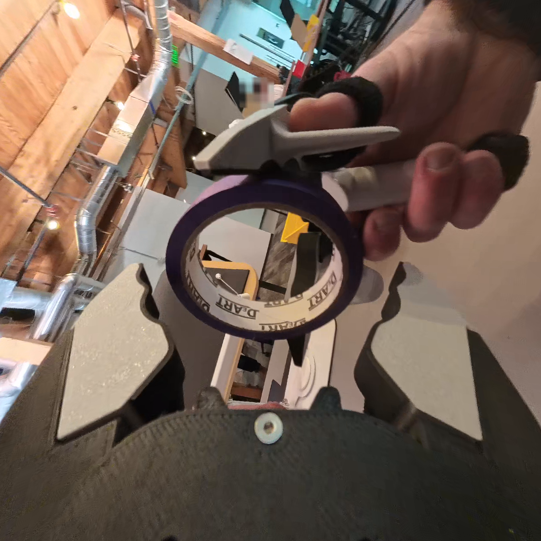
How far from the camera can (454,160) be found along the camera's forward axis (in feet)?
0.369

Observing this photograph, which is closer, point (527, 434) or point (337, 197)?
point (527, 434)

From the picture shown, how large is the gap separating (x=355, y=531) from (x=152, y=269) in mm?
4981

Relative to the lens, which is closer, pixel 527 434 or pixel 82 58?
pixel 527 434

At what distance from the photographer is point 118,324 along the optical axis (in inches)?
3.10

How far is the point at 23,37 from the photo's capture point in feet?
7.410

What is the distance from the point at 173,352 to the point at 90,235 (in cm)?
385.1

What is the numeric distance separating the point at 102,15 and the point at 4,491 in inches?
203.54

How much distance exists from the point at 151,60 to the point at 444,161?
5882 millimetres

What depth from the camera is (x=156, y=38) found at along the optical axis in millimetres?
3305

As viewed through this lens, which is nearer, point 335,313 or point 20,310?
point 335,313

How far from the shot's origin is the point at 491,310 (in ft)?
0.616

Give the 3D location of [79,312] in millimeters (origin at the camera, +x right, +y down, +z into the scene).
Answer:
(-2889, 627, 3425)

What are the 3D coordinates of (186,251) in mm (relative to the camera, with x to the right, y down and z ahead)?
(-40, -9, 107)

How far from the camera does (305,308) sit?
13.9cm

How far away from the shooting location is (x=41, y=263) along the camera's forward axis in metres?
3.393

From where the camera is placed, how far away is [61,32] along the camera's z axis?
2621 mm

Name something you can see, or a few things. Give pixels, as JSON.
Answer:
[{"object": "tape", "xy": [265, 257]}]
